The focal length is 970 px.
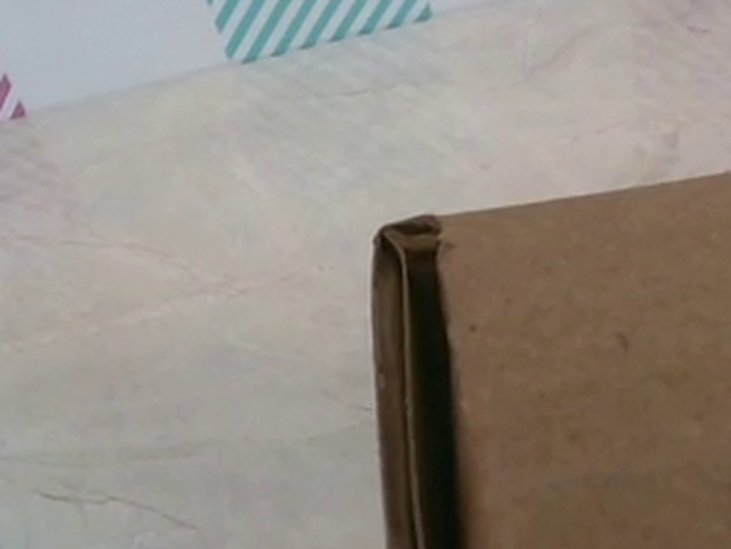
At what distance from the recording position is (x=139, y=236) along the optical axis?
352 millimetres

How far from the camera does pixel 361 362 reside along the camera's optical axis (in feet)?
0.931

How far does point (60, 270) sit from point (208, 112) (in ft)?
0.308

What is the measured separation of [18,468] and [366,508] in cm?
10.5

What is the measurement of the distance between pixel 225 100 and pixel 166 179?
0.050m

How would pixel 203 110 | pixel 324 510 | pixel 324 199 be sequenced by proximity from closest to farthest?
pixel 324 510 < pixel 324 199 < pixel 203 110

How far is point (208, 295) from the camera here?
0.321m

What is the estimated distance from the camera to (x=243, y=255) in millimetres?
331

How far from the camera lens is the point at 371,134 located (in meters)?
0.367

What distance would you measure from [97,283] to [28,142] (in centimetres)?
10.6

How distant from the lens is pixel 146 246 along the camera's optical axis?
34.7cm

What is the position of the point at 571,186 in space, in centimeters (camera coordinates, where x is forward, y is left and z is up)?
(32.1, -6.9, 2.9)

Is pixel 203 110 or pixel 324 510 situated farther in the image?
pixel 203 110

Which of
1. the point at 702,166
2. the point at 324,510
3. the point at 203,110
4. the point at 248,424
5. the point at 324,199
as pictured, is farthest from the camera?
the point at 203,110

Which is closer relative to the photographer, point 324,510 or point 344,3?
point 324,510

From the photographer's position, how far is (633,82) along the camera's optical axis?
356 millimetres

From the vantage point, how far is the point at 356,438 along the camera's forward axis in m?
0.263

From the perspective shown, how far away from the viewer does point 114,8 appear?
407mm

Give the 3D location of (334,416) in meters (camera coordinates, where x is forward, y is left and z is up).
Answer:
(0.271, 0.008, -0.040)

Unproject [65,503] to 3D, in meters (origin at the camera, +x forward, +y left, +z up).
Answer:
(0.270, 0.081, -0.062)

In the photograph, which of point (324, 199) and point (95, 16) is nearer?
point (324, 199)

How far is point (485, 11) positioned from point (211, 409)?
0.221 m
